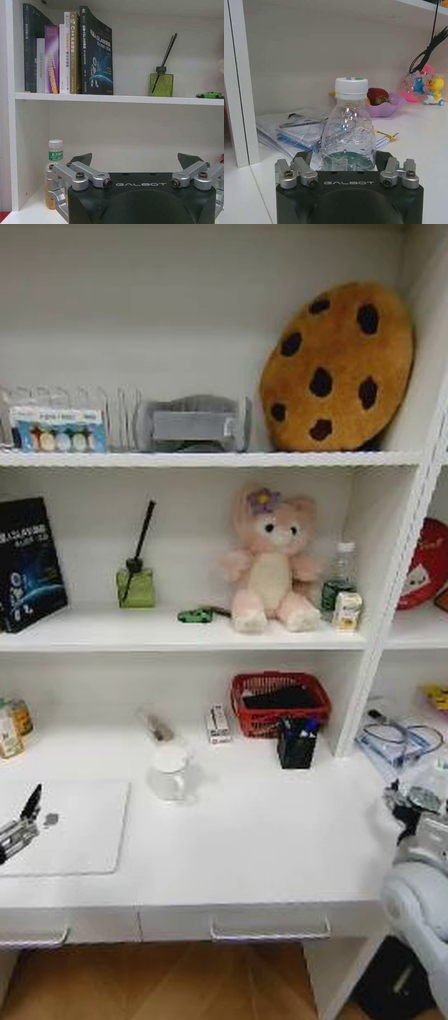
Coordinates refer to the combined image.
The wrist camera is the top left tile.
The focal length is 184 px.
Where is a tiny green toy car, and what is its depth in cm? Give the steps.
Pixel: (209, 94)
Endpoints: (195, 95), (221, 95)
Size in the image = 221 - 195 = 26 px
Actual size ~ 8.4 cm
Depth = focal length * actual size / size in the image = 184 * 8.4 / 26 = 59.4 cm
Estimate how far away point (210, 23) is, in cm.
72.2
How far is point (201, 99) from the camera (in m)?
0.518
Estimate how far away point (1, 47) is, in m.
0.722
